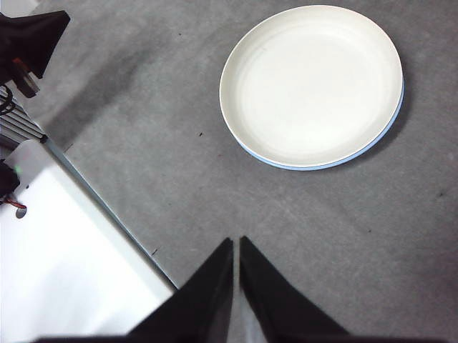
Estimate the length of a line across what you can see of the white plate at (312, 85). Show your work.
Real span ≈ 20.0 cm
Edge pixels: (223, 117), (398, 58)
Span in pixels = √((398 - 223)² + (117 - 58)²) = 185 px
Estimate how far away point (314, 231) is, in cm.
33.7
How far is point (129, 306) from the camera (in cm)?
36.3
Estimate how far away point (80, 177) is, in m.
0.456
